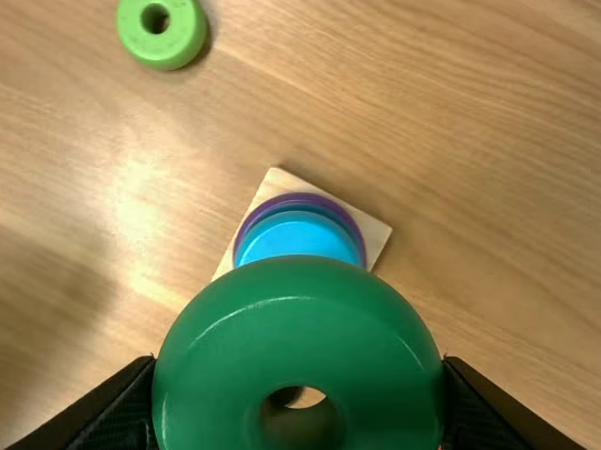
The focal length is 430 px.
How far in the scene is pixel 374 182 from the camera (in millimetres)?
278

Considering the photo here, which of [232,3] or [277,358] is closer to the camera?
[277,358]

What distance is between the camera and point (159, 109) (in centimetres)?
27.5

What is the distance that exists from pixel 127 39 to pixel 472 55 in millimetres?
209

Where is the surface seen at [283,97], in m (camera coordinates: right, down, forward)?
(-0.011, -0.081, 0.273)

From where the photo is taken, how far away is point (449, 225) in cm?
28.1

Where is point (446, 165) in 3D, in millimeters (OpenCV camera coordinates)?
(94, -38, 276)

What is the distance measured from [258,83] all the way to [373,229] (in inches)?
4.57

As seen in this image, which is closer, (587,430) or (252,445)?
(252,445)

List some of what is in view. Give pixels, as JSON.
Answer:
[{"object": "light blue ring", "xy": [289, 238]}]

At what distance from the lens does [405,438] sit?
84 millimetres

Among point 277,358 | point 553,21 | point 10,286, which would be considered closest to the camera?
point 277,358

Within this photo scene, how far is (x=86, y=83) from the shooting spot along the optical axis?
10.77 inches

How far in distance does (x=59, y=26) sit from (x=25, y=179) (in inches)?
3.99

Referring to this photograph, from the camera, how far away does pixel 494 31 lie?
265 millimetres

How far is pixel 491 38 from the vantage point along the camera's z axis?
0.266 m

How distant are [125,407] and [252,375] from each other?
0.023 m

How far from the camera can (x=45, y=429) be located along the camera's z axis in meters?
0.062
